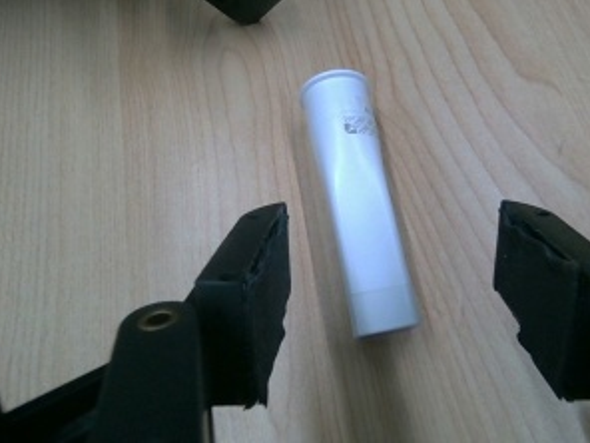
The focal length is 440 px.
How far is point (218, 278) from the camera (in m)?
0.069
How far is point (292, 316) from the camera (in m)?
0.142
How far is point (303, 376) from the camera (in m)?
0.135
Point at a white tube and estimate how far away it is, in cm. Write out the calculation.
Location: (361, 198)
Edges: (329, 70), (388, 331)
Apparent span = √((388 - 329)² + (331 - 70)²) = 268 px
Real span ≈ 8.8 cm
Distance from the camera = focal length × real span / apparent span = 440 × 8.8 / 268 = 14.4 cm
